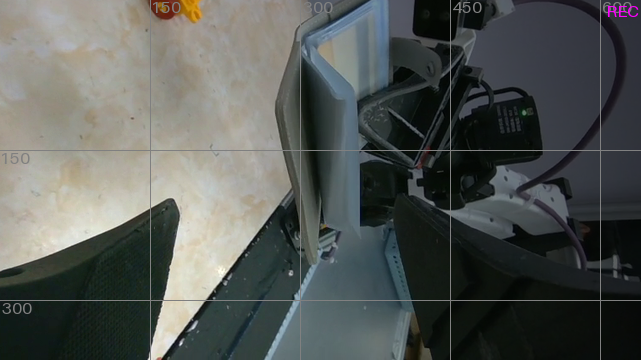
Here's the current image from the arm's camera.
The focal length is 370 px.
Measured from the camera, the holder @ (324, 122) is sixteen centimetres away.
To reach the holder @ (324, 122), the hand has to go right.
